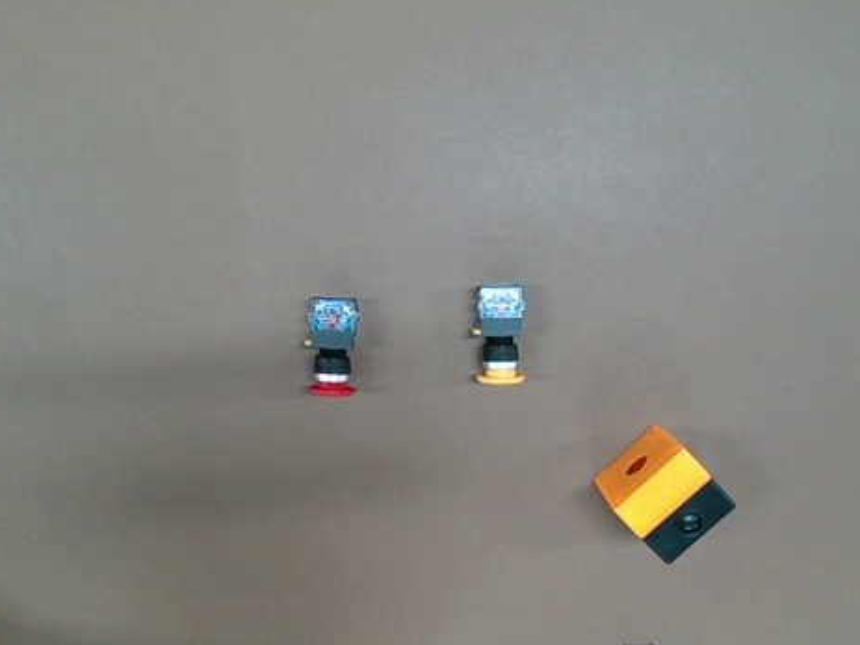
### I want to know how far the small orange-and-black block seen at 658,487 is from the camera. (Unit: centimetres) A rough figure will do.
54 centimetres

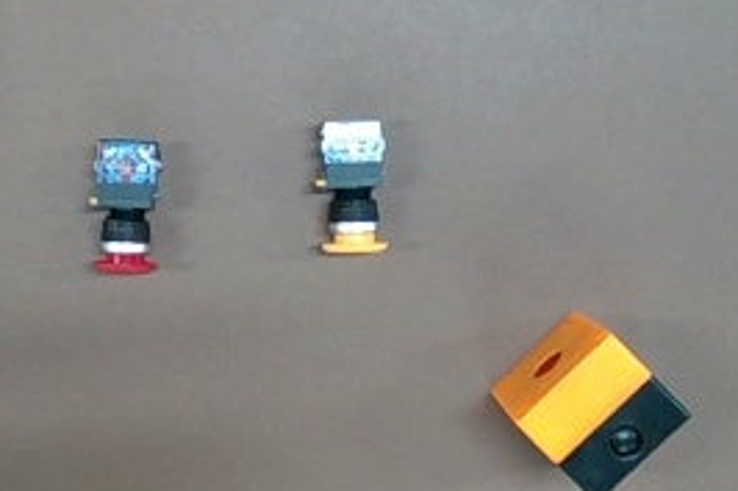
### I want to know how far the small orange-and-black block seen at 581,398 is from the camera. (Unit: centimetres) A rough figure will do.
58 centimetres

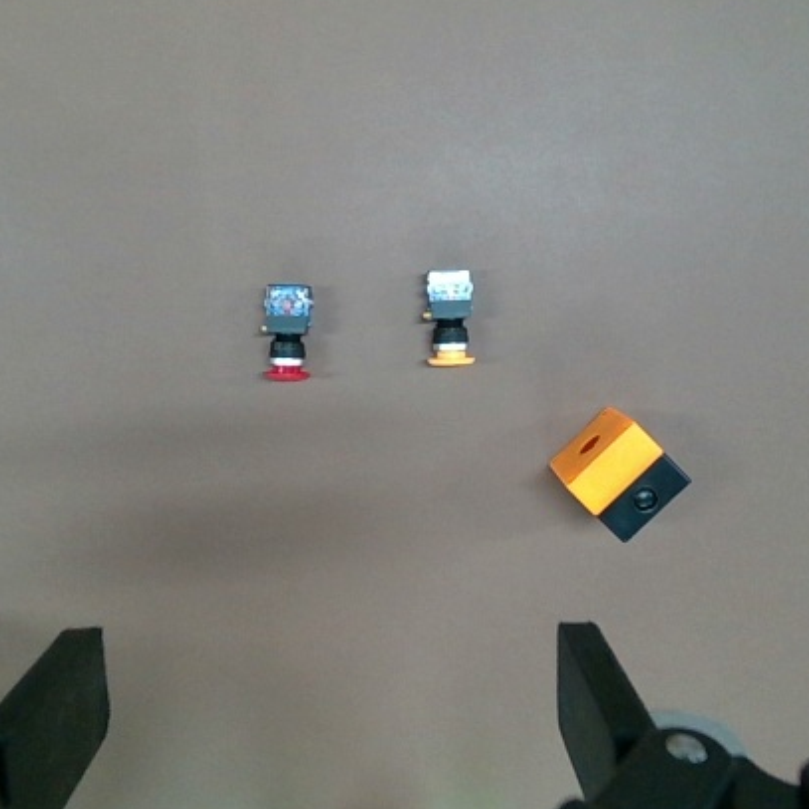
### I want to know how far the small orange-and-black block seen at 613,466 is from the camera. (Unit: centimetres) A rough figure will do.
58 centimetres

